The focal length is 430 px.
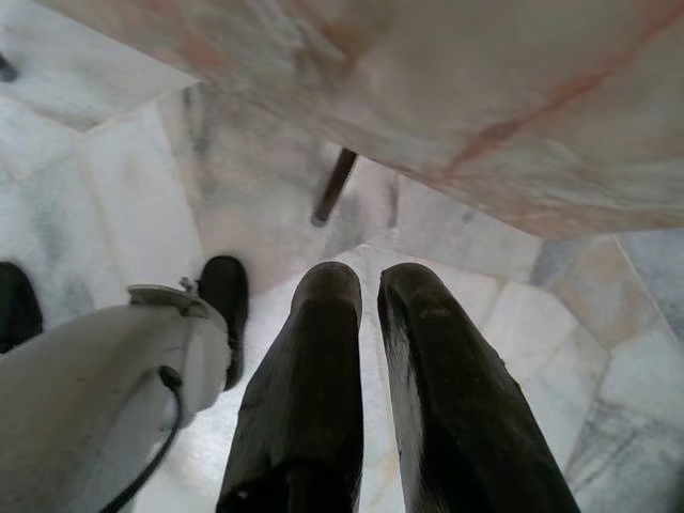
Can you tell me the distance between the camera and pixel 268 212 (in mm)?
650

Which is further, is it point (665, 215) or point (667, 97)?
point (665, 215)

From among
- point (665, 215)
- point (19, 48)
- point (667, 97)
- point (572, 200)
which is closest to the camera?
point (667, 97)

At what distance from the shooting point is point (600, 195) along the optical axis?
297mm

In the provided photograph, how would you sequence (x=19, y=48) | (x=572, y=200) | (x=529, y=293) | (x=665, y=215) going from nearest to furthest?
(x=665, y=215) → (x=572, y=200) → (x=19, y=48) → (x=529, y=293)

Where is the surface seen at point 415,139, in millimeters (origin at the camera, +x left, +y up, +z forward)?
(-55, 84, 320)

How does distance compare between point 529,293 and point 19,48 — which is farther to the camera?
point 529,293

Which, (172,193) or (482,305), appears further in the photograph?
(482,305)

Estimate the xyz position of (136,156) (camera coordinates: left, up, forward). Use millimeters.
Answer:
(298, 139, 623)

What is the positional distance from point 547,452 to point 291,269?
1.978 feet

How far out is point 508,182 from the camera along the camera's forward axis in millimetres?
341

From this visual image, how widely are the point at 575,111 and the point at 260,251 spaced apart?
512mm

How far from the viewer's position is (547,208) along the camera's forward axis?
375mm

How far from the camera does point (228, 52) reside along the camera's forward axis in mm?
286

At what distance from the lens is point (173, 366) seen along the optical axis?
25.5 centimetres

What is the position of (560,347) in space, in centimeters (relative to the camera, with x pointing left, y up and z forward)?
(-38.1, -16.6, 74.0)

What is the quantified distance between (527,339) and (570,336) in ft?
0.262

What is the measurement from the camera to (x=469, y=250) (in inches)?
27.53

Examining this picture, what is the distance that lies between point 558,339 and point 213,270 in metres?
0.587

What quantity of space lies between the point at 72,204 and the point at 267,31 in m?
0.518

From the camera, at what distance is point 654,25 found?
141mm

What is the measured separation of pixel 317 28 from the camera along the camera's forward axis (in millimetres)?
215

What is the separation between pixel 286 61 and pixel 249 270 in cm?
43.2
